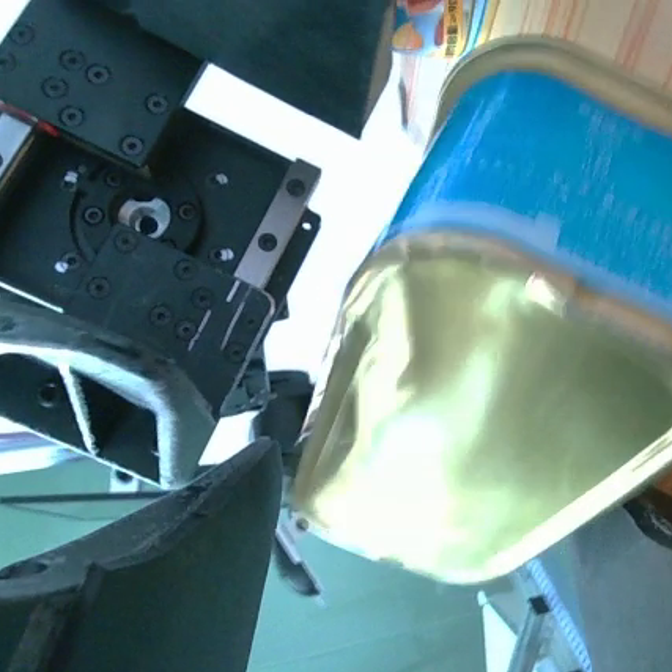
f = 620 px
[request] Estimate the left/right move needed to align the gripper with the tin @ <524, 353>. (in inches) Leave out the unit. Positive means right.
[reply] 0.5
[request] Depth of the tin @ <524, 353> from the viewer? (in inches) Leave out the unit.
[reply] 2.8
